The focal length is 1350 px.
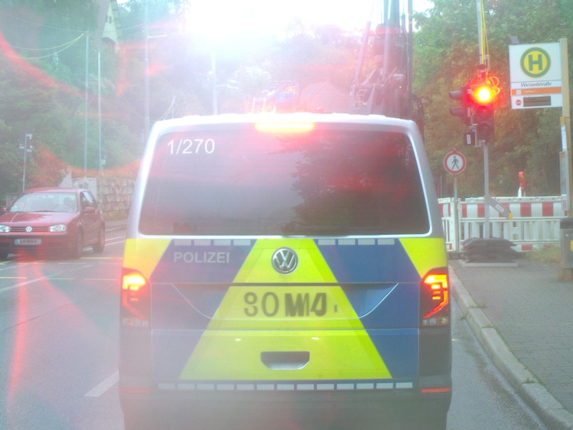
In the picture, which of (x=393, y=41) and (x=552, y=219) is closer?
(x=552, y=219)

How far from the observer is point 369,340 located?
6997 mm

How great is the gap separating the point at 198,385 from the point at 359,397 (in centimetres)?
84

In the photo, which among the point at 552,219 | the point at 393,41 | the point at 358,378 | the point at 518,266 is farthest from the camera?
the point at 393,41

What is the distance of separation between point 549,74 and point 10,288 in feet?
26.9

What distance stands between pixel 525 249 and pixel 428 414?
17.4m

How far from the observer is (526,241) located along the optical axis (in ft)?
78.9

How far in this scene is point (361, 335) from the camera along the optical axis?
23.0ft

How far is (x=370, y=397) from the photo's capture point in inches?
275

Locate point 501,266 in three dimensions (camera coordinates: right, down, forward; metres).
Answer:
(3.52, 0.84, 22.10)

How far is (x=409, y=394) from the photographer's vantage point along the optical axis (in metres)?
7.03

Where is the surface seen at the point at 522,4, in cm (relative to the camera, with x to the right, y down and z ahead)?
(601, -530, 3420)

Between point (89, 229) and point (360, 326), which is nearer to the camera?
point (360, 326)

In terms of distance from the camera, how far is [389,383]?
22.9 ft

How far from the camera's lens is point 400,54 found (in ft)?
186

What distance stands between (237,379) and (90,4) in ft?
188

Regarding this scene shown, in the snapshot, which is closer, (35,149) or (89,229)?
(89,229)

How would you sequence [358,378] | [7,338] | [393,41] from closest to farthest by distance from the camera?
[358,378] → [7,338] → [393,41]

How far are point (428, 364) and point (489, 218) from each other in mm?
17530

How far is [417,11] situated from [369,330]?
53.4 metres

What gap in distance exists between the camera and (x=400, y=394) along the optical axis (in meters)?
7.02

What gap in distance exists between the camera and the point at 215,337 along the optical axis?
6.98 m

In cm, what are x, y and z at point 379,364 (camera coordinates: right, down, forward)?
(48, 77, 700)
